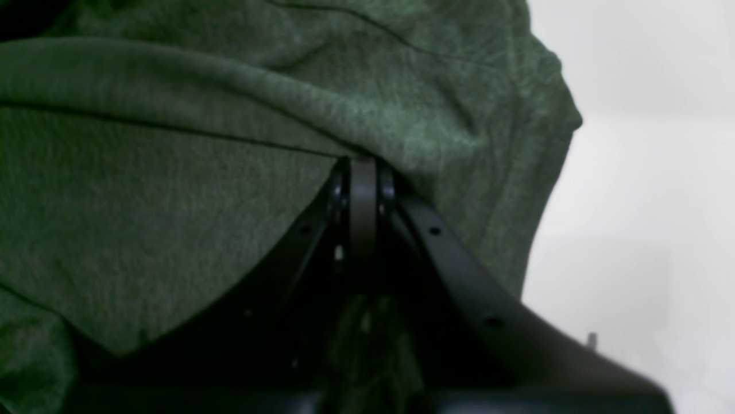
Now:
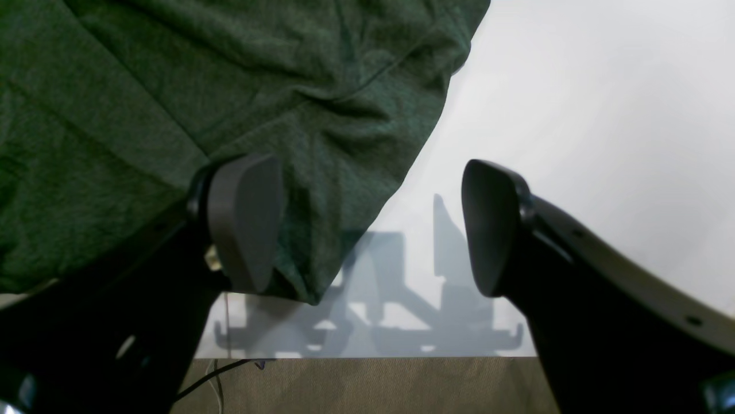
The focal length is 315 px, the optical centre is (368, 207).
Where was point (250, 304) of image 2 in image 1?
out of view
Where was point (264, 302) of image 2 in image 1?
out of view
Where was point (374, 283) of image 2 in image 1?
out of view
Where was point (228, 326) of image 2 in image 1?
out of view
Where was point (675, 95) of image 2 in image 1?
out of view
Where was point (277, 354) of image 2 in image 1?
out of view
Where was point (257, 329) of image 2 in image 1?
out of view
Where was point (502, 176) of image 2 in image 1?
on the gripper
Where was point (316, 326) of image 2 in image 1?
out of view
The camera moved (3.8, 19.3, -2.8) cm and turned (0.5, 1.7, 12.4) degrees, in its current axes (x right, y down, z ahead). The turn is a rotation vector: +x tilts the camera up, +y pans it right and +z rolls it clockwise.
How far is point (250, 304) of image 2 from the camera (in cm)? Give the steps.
Match in image 1: out of view, so can't triangulate
Depth: about 18.5 cm
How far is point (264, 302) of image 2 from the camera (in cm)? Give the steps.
Match in image 1: out of view, so can't triangulate
Depth: about 18.5 cm
